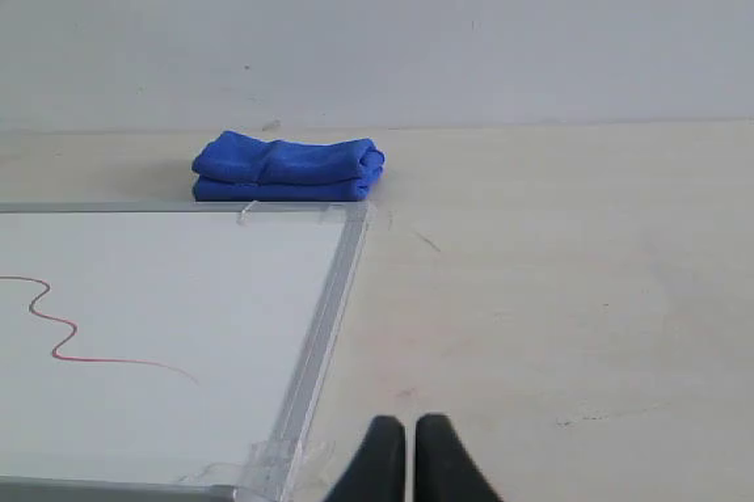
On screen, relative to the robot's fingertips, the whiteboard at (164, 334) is higher.
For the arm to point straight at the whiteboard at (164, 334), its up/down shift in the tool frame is 10.4 cm down.
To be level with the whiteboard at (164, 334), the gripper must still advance 28.5 cm.
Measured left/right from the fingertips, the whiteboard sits 16.1 cm left.
